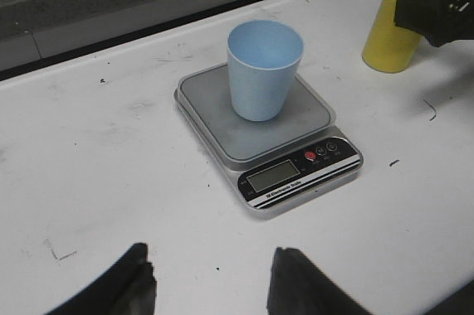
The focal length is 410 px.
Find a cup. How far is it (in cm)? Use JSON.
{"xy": [265, 49], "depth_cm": 43.3}
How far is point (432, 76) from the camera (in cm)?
55.8
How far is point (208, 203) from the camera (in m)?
0.428
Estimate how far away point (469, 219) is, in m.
0.424
